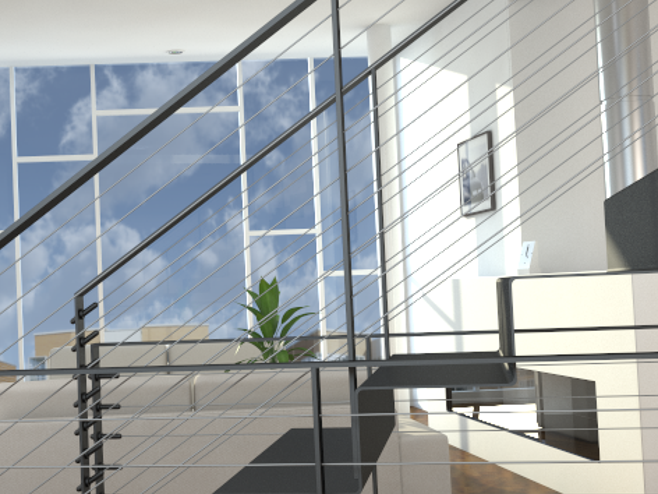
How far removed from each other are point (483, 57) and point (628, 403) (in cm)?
285

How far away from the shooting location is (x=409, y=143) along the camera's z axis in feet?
27.3

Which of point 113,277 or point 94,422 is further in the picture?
point 113,277

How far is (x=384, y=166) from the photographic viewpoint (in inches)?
297

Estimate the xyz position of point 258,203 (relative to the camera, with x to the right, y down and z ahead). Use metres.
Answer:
(-0.48, -0.30, 8.46)

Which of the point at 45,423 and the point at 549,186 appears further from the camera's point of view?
the point at 549,186

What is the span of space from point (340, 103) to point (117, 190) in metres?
6.46

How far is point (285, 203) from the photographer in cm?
849

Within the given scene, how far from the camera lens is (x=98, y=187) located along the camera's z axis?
824 cm

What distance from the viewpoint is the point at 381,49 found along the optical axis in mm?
7555

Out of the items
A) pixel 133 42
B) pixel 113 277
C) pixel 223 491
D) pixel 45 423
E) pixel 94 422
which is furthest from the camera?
pixel 113 277

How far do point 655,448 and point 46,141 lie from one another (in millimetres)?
5201

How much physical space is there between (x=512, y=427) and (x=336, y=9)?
377 centimetres

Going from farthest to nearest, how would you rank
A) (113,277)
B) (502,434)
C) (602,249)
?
(113,277)
(602,249)
(502,434)

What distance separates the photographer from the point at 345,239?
1994mm

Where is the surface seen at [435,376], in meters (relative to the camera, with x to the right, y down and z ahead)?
(0.18, 0.22, 2.17)

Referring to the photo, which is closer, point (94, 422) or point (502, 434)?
point (94, 422)

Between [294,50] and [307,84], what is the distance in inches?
14.6

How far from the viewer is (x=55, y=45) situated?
7563 millimetres

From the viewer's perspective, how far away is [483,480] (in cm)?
524

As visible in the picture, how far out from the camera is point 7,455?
3758 millimetres

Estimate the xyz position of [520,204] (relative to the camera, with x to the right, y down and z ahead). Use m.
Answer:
(0.93, -0.21, 6.19)

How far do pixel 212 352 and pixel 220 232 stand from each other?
1934 millimetres
